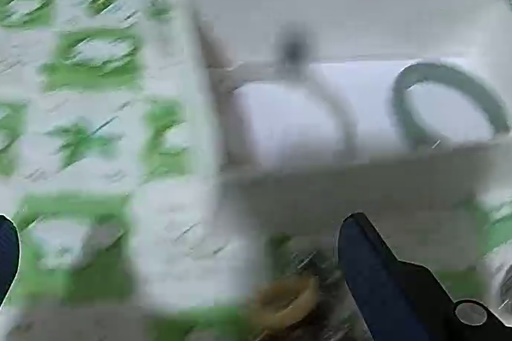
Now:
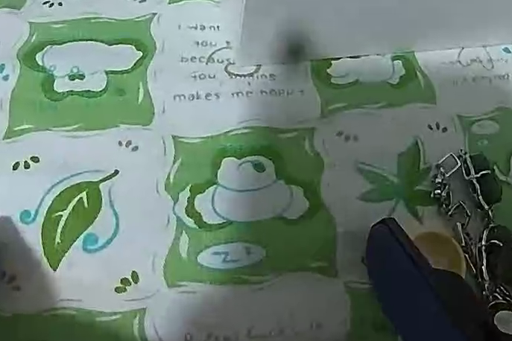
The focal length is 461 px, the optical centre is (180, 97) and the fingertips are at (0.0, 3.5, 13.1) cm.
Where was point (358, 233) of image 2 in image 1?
out of view
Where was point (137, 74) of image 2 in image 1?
[116, 253]
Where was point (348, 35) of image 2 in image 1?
[302, 221]
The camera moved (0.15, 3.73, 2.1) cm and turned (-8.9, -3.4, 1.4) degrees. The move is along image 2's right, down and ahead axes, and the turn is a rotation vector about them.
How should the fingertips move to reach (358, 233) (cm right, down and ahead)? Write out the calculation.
Match in image 1: out of view, so can't triangulate
Depth ≈ 11.2 cm
Right of the camera ≈ 4.7 cm
Down from the camera ≈ 3.6 cm
Offset = (right, down, depth) - fingertips = (4.7, 3.6, 11.2) - (0.0, 3.5, 13.1) = (4.7, 0.1, -1.9) cm
Between the fingers? maybe
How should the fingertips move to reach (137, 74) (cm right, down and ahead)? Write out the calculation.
Match in image 1: (116, 253)
Lens distortion: too large to triangulate
Depth ≈ 14.1 cm
Right of the camera = (x - centre x) · depth / focal length = (137 - 180) · 14.1 / 461 = -1.3 cm
Down from the camera = (y - centre y) · depth / focal length = (74 - 97) · 14.1 / 461 = -0.7 cm
Offset = (right, down, depth) - fingertips = (-1.3, -0.7, 14.1) - (0.0, 3.5, 13.1) = (-1.3, -4.2, 1.0) cm
Between the fingers? no
